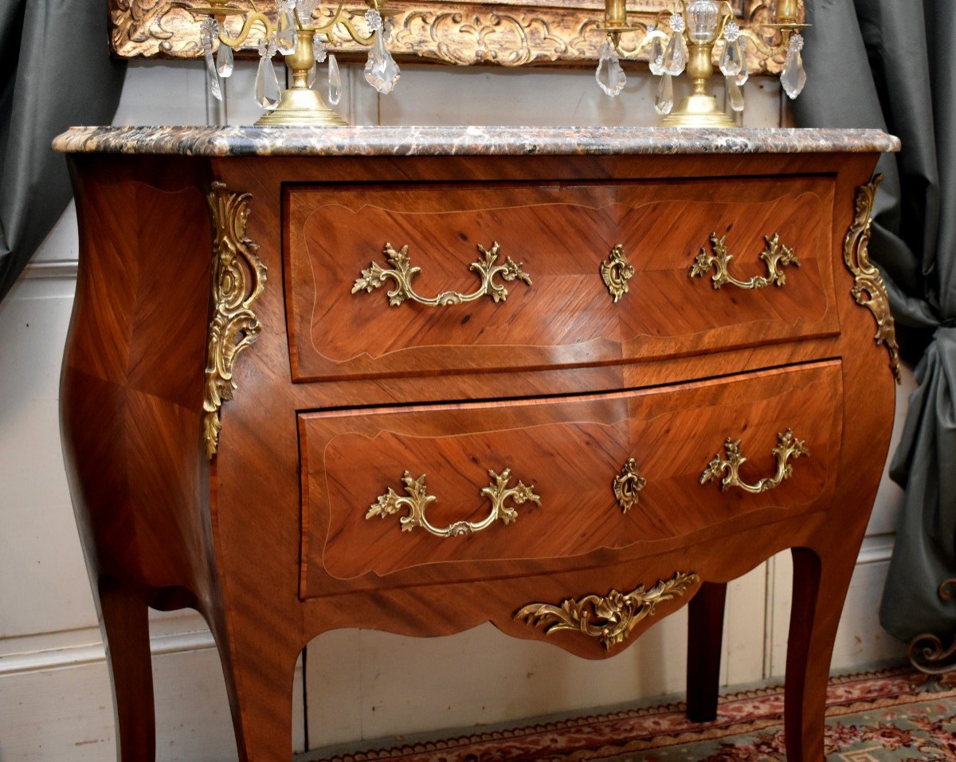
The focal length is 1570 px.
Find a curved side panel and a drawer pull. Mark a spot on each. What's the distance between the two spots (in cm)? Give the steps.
Curved side panel: pixel (140, 375), depth ≈ 162.8 cm
Drawer pull: pixel (448, 296), depth ≈ 152.5 cm
Gap in the image plane ≈ 32.9 cm
Depth gap = 162.8 − 152.5 = 10.3 cm
Total distance = √(gap in the image plane² + depth gap²) = √(32.9² + 10.3²) = 34.5 cm
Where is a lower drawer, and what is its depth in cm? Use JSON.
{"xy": [563, 471], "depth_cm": 158.0}
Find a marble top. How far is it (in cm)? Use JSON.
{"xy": [460, 143], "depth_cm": 147.2}
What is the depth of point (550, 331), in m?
1.562
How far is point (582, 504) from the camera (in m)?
1.594
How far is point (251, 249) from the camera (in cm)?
147.0
